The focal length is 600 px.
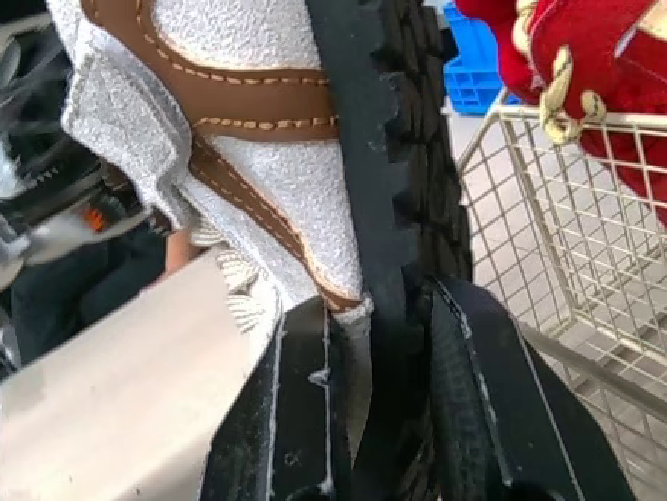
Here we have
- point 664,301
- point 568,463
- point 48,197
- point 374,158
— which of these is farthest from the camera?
point 664,301

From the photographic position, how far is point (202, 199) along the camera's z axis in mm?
103

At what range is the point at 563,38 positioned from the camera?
0.172 meters

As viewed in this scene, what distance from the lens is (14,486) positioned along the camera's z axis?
1.430ft

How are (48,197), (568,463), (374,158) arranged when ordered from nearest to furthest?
(568,463), (374,158), (48,197)

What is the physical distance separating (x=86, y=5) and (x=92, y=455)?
406 millimetres

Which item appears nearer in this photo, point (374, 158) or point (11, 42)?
point (374, 158)

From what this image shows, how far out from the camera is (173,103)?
94mm

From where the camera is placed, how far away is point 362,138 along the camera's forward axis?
8.4 cm

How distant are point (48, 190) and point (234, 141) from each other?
108 mm

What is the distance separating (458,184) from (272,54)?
1.91 inches

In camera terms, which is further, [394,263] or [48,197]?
[48,197]

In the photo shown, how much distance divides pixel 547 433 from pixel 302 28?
6.0cm

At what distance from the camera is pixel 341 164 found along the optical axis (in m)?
0.086

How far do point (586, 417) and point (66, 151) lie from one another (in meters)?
0.160

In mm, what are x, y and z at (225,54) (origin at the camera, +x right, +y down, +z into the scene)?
(-17, -30, 90)

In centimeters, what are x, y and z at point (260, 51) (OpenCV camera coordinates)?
(-1.1, -2.8, 8.4)

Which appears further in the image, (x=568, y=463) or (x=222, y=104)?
(x=222, y=104)

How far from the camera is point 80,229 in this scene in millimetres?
229

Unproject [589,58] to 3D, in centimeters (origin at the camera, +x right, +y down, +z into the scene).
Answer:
(7.5, -5.6, 17.2)

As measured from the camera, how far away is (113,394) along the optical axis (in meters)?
0.486

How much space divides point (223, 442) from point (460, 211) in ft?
0.216

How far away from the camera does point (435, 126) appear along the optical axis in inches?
3.94
